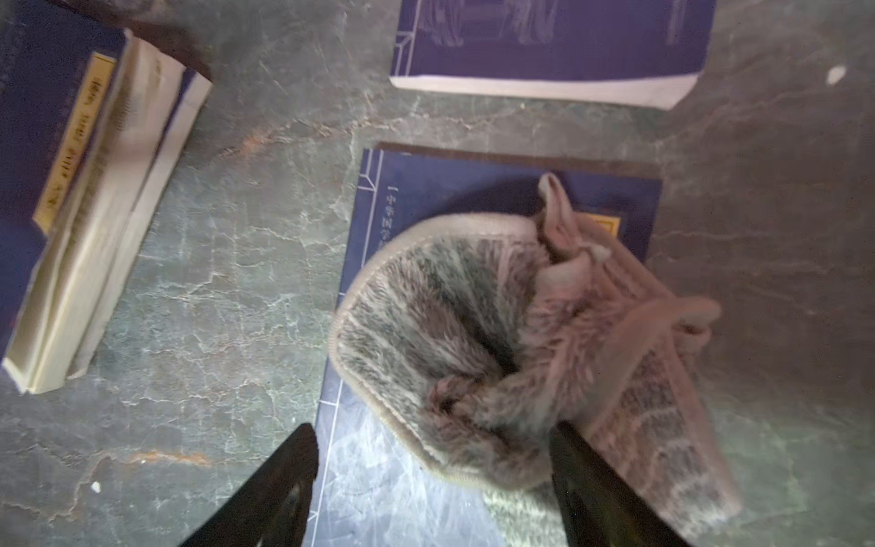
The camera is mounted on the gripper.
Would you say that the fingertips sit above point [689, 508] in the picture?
Yes.

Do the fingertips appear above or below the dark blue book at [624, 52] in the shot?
In the shot, the fingertips are below the dark blue book at [624, 52].

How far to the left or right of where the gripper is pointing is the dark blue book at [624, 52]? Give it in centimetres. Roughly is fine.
It comes to 8cm right.

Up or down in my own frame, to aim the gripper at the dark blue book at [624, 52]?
The gripper should go up.

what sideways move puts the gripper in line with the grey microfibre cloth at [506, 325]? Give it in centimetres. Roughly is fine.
3cm right, more or less.

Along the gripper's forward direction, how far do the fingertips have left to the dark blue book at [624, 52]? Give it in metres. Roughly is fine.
That'd be 0.08m.

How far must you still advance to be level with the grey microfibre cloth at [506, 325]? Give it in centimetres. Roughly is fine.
3cm from the fingertips.

